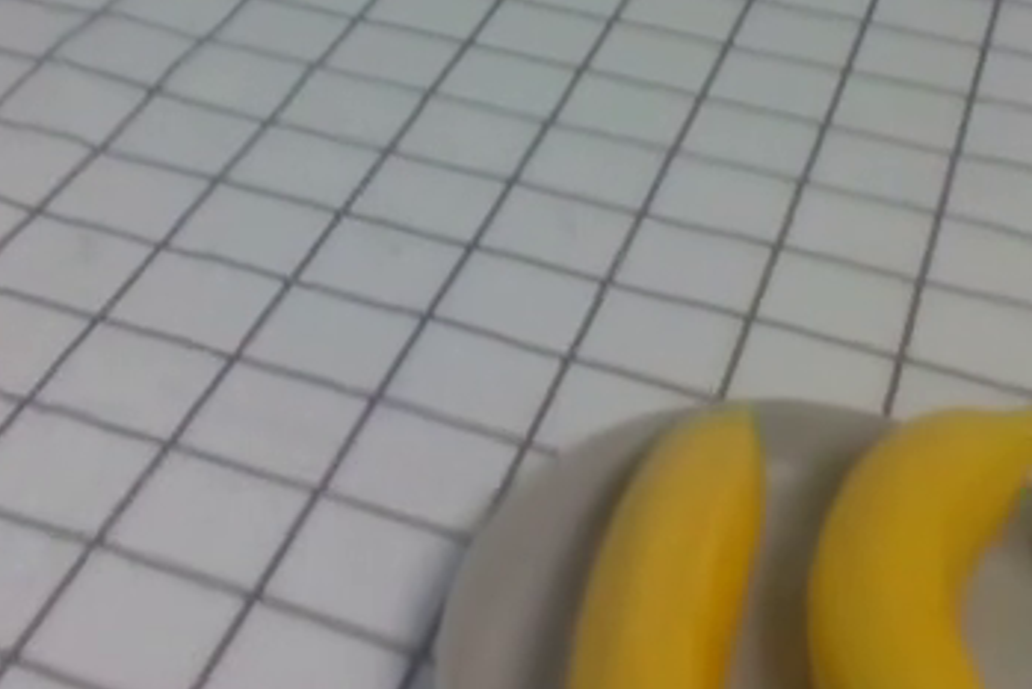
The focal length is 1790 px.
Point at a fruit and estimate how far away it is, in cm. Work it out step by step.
Location: (663, 595)
Edge pixels: (590, 578), (741, 604)
Size in pixels = √((741 − 590)² + (604 − 578)²) = 153 px
Real size ≈ 3.8 cm
Depth = focal length × real size ÷ size in pixels = 1790 × 3.8 ÷ 153 = 44.5 cm
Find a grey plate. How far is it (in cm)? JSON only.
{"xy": [513, 601], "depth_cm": 47.0}
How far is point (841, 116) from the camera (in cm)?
68.3
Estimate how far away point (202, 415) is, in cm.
54.3
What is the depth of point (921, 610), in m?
0.422
